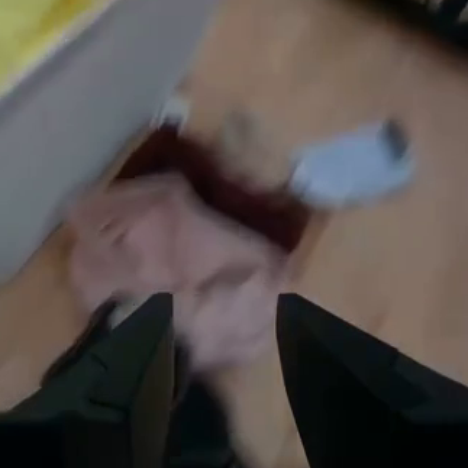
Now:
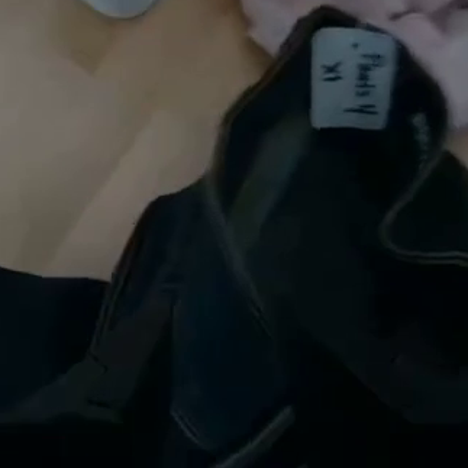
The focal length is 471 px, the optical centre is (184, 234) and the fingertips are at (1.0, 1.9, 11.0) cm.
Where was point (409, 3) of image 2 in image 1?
[174, 284]
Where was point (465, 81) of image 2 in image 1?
[214, 332]
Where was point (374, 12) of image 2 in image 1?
[150, 293]
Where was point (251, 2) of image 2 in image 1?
[80, 280]
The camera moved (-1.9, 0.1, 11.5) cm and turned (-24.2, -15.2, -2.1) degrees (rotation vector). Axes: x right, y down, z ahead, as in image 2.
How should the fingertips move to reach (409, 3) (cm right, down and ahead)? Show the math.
In image 1: (174, 284)
Lens distortion: small
With the camera's turn undone = (174, 284) rotated by (24.2, 15.2, 2.1) degrees = (308, 79)
Parallax in x = 308 - 409 = -101 px
Pixels from centre = 308 - 184 = 124 px
Depth = (focal length * move right - pixels from centre * move ahead) / parallax = (471 * (-1.9) - 124 * 11.5) / (-101) = (-894.9 - 1426) / (-101) = -2320.9 / (-101) = 23.0 cm
Right of the camera ~ 11.1 cm
Down from the camera ~ -11.4 cm
Offset = (right, down, depth) - fingertips = (11.1, -11.4, 23.0) - (1.0, 1.9, 11.0) = (10.1, -13.3, 12.0) cm
Is that point where the fingertips would close? no
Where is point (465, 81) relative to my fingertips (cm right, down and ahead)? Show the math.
In image 1: (214, 332)
Lens distortion: small
With the camera's turn undone = (214, 332) rotated by (24.2, 15.2, 2.1) degrees = (347, 132)
Parallax in x = 347 - 465 = -118 px
Pixels from centre = 347 - 184 = 163 px
Depth = (focal length * move right - pixels from centre * move ahead) / parallax = (471 * (-1.9) - 163 * 11.5) / (-118) = (-894.9 - 1874.5) / (-118) = -2769.4 / (-118) = 23.5 cm
Right of the camera ~ 14.3 cm
Down from the camera ~ -7.7 cm
Offset = (right, down, depth) - fingertips = (14.3, -7.7, 23.5) - (1.0, 1.9, 11.0) = (13.3, -9.6, 12.5) cm
Is that point where the fingertips would close? no
